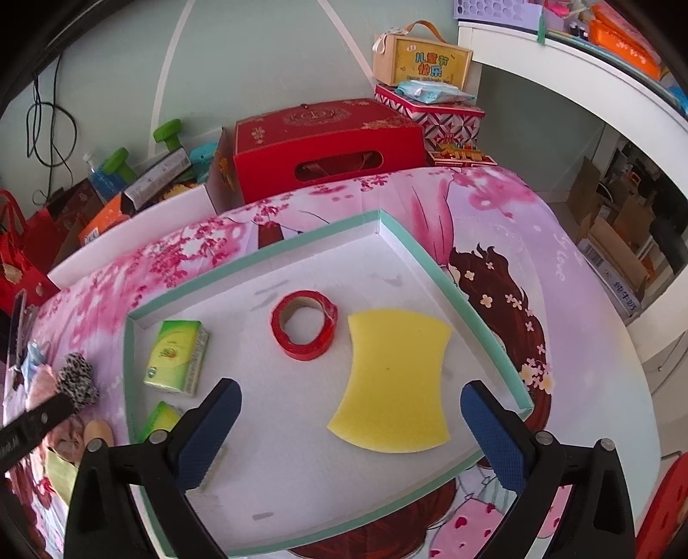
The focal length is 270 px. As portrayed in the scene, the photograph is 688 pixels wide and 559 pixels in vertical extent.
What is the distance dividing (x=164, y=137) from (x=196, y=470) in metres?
0.632

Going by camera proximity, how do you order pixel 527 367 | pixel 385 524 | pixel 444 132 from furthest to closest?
1. pixel 444 132
2. pixel 527 367
3. pixel 385 524

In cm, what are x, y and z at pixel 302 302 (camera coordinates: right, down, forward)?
(-4.0, 0.0, 22.6)

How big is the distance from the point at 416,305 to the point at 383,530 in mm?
188

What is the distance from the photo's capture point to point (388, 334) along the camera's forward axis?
183 mm

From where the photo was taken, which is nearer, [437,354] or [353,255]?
[437,354]

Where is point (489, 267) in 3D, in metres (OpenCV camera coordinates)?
(0.146, -0.038, 0.246)

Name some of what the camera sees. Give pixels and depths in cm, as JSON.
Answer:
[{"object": "yellow sponge", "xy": [394, 381], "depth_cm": 16.5}]

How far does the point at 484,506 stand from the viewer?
132 millimetres

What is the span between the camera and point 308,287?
0.246 meters

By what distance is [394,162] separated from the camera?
1.388 ft

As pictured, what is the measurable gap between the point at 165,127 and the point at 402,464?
2.266 ft

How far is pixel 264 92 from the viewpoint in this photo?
445 mm

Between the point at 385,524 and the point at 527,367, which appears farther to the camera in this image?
the point at 527,367

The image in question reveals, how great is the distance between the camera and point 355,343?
18.2 centimetres

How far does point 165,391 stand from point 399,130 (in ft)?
1.652

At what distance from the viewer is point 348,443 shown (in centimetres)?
17.0

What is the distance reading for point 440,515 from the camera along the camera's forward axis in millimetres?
134
